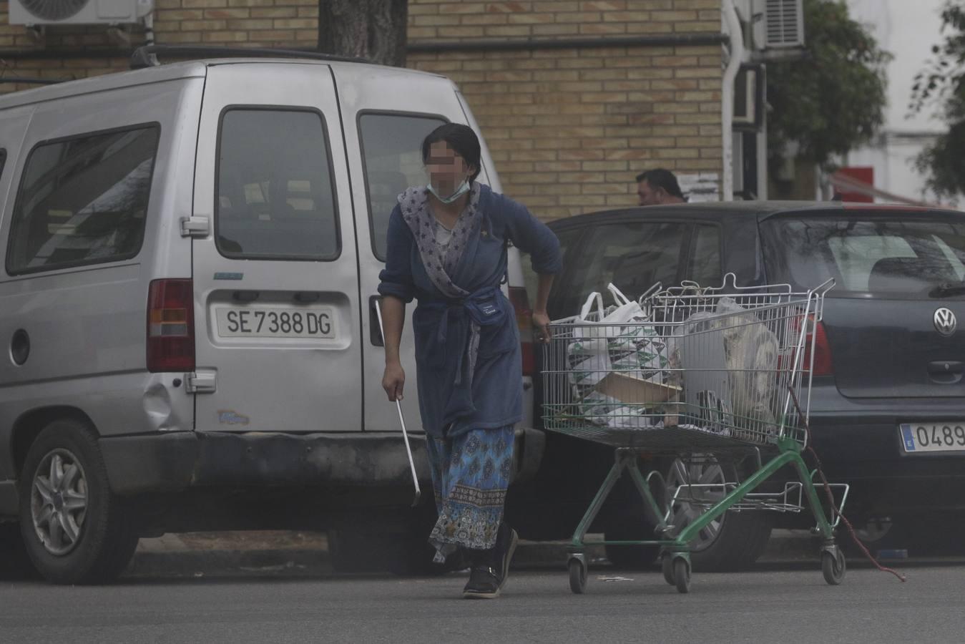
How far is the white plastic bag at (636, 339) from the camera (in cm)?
1309.4
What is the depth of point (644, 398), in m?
13.055
